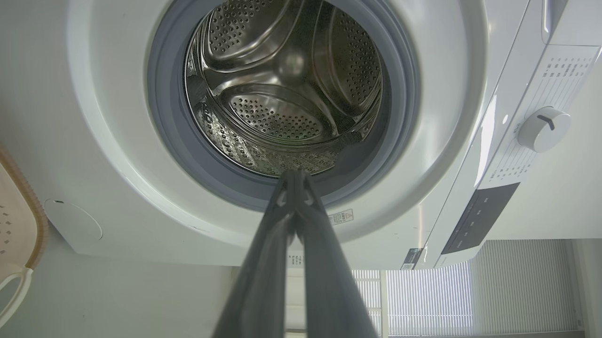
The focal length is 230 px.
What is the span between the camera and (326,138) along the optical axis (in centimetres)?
77.0

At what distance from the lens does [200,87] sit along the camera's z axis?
1.983ft

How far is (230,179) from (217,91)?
393 millimetres

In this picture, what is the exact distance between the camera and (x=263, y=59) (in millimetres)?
627

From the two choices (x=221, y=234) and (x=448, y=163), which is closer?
(x=448, y=163)

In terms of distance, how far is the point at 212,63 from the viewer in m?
0.641

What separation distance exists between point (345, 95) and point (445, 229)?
0.437m

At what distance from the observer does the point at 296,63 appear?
63.0 cm

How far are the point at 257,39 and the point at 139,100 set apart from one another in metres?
0.398

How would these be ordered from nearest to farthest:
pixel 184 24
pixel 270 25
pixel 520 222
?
1. pixel 184 24
2. pixel 520 222
3. pixel 270 25

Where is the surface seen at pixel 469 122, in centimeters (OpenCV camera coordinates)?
(21.2, -5.1, 28.3)

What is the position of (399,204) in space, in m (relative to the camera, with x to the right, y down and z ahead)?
(0.160, 0.067, 0.369)

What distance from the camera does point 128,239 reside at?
431 mm

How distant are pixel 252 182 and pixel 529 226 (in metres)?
0.521

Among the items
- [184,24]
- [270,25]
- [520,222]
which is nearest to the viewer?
[184,24]

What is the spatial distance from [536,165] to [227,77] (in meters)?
0.694

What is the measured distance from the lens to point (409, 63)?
261mm

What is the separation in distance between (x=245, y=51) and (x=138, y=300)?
2.651ft

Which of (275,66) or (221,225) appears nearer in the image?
(221,225)

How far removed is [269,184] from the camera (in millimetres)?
427

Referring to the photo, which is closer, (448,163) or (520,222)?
(448,163)

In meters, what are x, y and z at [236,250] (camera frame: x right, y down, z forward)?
(-0.115, 0.161, 0.428)

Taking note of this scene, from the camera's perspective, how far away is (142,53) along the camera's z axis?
27.1cm
